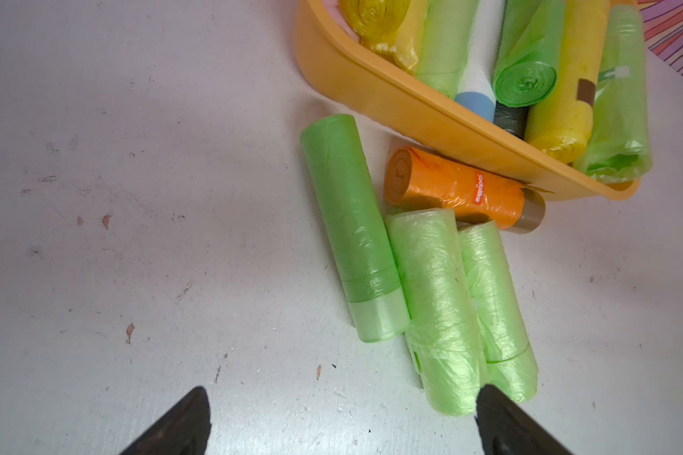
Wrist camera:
### What is the distance that the fingertips are from the slim yellow roll at [559, 118]? Measure in mm. Number only.
259

### gripper axis vs the orange roll at [428, 181]: inside 46 millimetres? Write 1 for yes and 0 for no.
0

### What advance is still needed to bring the fingertips level with the orange roll at [428, 181]? Measure in mm. Number only.
144

